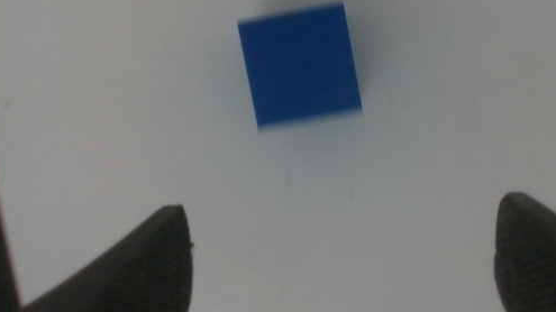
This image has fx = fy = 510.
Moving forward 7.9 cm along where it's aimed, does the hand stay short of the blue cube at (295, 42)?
yes
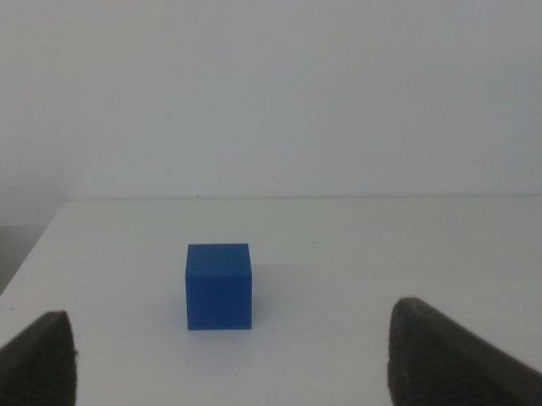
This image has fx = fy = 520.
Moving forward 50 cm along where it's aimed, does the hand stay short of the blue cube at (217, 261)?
no
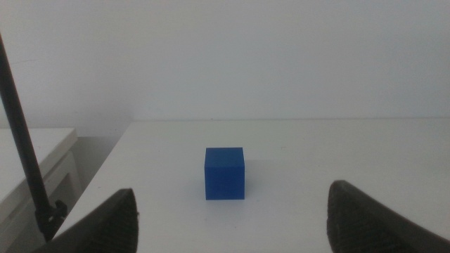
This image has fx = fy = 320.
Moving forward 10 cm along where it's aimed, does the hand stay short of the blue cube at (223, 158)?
yes
